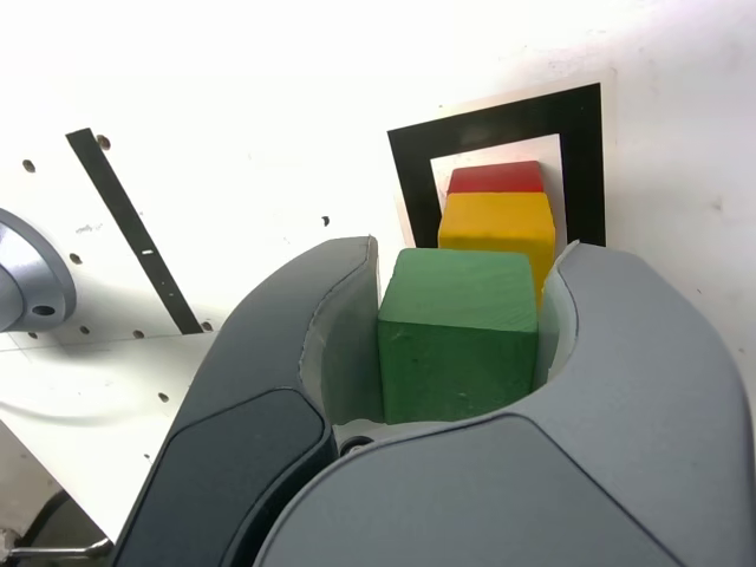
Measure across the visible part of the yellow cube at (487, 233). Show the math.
True span: about 4.2 cm
Opposite edges: (441, 220), (553, 252)
Span in the image = sqrt((553 - 441)^2 + (252 - 220)^2) = 116 px
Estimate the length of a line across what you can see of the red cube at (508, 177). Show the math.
True span: about 4.1 cm
Opposite edges: (449, 180), (543, 176)
Span in the image = sqrt((543 - 449)^2 + (180 - 176)^2) = 94 px
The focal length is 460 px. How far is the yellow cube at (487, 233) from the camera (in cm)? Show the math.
Depth = focal length * true span / span in the image = 460 * 4.2 / 116 = 16.7 cm
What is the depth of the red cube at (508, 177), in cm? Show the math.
Depth = focal length * true span / span in the image = 460 * 4.1 / 94 = 20.1 cm
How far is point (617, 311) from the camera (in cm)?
7.8
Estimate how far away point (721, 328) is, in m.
0.245
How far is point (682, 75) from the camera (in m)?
0.191
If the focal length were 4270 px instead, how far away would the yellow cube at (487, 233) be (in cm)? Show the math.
Depth = focal length * true span / span in the image = 4270 * 4.2 / 116 = 154.6 cm
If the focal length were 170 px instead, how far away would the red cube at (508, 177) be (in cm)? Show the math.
Depth = focal length * true span / span in the image = 170 * 4.1 / 94 = 7.4 cm
